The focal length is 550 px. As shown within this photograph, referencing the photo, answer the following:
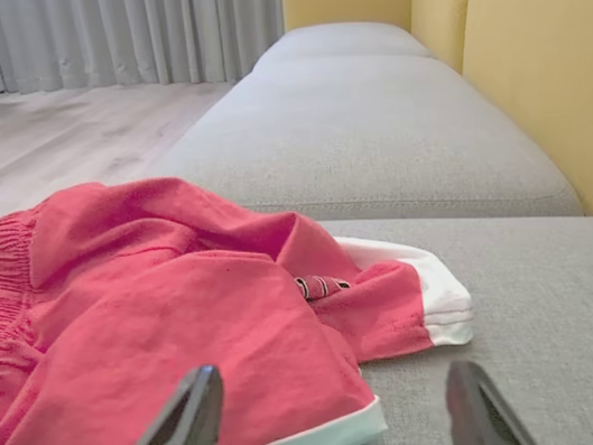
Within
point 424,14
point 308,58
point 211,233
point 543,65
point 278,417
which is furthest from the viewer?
point 424,14

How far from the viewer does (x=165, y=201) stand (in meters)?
0.27

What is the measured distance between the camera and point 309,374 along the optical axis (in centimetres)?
19.7

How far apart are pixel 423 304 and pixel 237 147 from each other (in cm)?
52.6

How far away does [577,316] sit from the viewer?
0.29 meters

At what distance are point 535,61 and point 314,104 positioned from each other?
35.7 centimetres

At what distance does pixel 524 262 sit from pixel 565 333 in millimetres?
89

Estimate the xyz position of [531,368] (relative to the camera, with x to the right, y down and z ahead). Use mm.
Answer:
(114, 69, 254)

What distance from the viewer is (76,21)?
3.77m

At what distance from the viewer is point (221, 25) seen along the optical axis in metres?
3.71

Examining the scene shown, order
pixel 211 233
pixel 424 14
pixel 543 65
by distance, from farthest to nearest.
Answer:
pixel 424 14 → pixel 543 65 → pixel 211 233

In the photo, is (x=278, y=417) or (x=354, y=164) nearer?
(x=278, y=417)

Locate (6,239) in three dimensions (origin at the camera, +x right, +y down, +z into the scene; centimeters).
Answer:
(-14.0, 0.9, 27.6)

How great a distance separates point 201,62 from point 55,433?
3.79 metres

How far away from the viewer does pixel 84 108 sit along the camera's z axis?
125.55 inches

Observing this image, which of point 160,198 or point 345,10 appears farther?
point 345,10

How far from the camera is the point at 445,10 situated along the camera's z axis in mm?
1735

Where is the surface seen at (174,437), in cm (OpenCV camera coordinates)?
(-2.0, 3.4, 8.5)

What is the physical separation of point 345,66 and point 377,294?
1.12m

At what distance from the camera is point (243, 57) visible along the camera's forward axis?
3.76m

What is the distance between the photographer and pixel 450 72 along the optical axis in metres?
1.31

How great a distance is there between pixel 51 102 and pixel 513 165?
10.787ft
